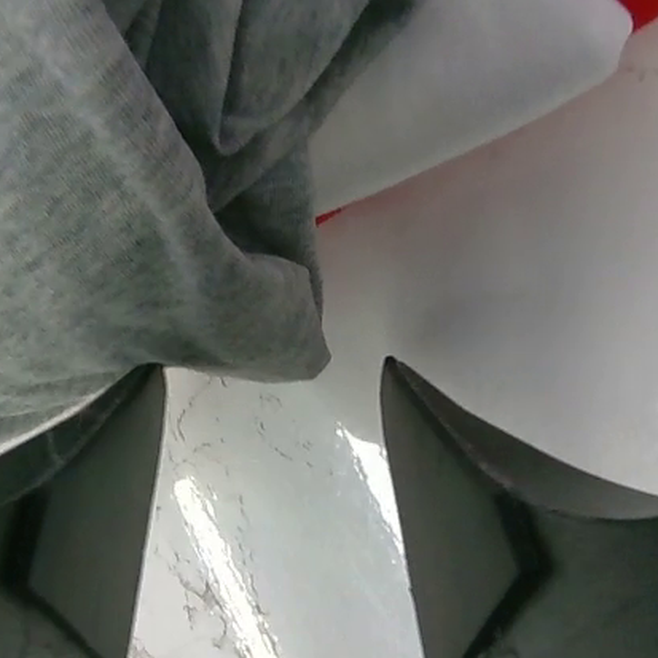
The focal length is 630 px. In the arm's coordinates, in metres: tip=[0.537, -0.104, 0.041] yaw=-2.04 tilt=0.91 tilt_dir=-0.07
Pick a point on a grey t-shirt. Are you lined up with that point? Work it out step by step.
Grey t-shirt: pixel (48, 113)
Where the gripper would land if lowered vertically: (313, 363)
Error right in the image ≈ 0.000 m
Error up in the image ≈ 0.048 m
Image right, in the arm's axes = (cos(yaw), sin(yaw)) = (cos(-2.04), sin(-2.04)) = (-0.452, -0.892)
Image up, in the arm's axes = (-sin(yaw), cos(yaw)) = (0.892, -0.452)
Move = error right × image right + error up × image up = 0.000 × (-0.452, -0.892) + 0.048 × (0.892, -0.452) = (0.043, -0.022) m
Target = tip + move = (0.537, -0.104) + (0.043, -0.022) = (0.580, -0.126) m
Length of the move = √(0.043² + (-0.022)²) = 0.048 m
Lined up (within 0.02 m)? 0.048 ≥ 0.02, so no
